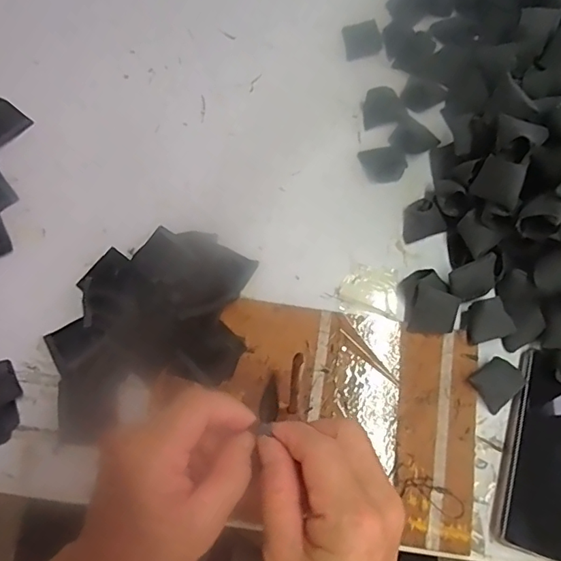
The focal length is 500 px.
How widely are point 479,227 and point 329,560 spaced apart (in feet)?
1.03

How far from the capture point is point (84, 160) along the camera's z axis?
0.50 meters

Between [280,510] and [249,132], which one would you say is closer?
[280,510]

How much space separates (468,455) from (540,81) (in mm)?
349

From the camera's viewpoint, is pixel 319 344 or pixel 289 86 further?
pixel 289 86

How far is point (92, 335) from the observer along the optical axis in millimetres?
434

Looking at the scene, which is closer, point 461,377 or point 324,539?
point 324,539

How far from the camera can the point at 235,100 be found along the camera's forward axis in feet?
1.72

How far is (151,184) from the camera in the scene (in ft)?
1.63

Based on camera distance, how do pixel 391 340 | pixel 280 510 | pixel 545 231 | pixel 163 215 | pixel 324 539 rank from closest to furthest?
pixel 324 539
pixel 280 510
pixel 545 231
pixel 391 340
pixel 163 215

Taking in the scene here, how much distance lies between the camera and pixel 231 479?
9.56 inches

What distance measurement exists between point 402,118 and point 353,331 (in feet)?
0.75

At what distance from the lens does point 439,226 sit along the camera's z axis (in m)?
0.47

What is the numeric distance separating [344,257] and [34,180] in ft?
1.04

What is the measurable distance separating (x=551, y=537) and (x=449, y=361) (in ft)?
0.50

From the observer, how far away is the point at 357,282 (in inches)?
18.25

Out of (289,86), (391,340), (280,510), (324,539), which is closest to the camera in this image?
(324,539)

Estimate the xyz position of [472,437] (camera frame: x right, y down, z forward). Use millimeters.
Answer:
(159, 129, 412)

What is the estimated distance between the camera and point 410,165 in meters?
0.49

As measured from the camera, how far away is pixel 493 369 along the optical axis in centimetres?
42.4

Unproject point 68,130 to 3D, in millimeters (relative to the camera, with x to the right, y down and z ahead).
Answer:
(-218, -154, 513)

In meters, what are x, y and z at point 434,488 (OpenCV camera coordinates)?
(0.123, 0.167, 0.401)

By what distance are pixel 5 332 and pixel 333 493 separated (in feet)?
1.17
